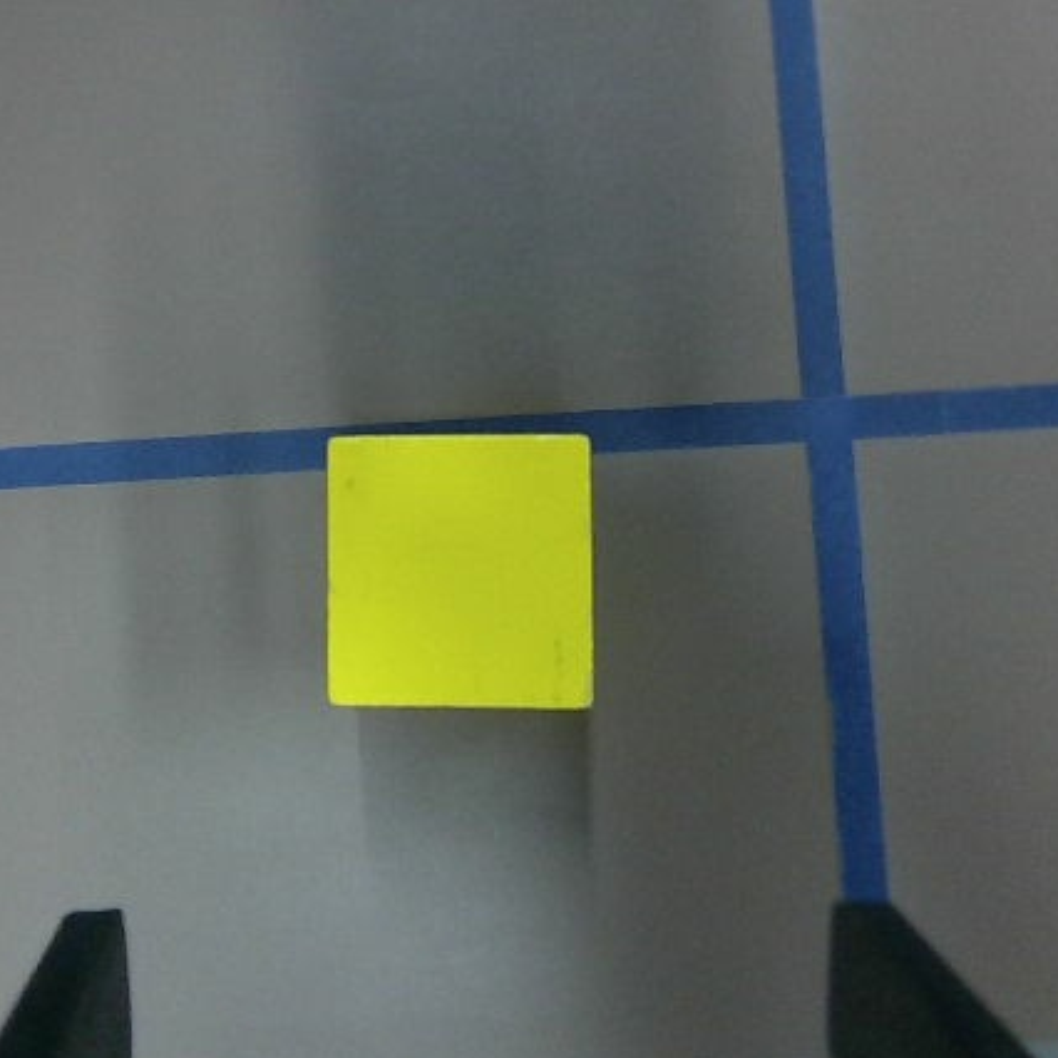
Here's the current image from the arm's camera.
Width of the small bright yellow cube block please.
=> 4.9 cm.
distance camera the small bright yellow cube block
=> 21.7 cm.
